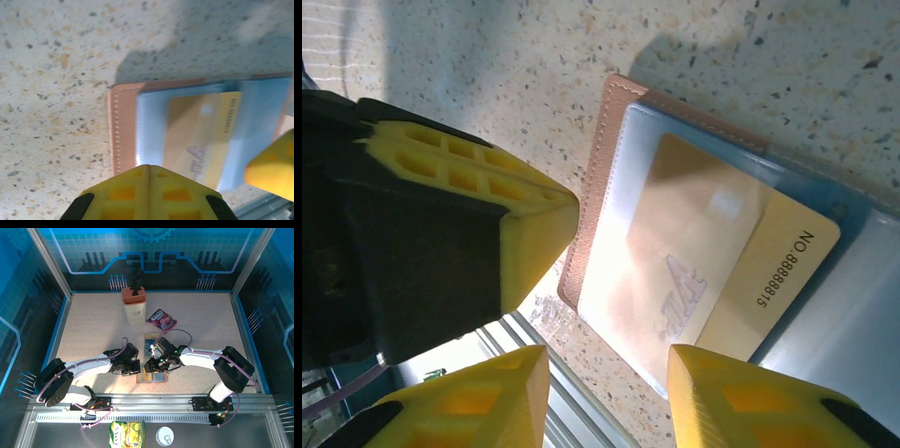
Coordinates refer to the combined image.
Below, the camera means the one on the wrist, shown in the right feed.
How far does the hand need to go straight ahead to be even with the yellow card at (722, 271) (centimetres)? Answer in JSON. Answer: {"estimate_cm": 2.0}
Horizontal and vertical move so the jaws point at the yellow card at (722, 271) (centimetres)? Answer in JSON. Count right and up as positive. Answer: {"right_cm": 3.3, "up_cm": 1.5}
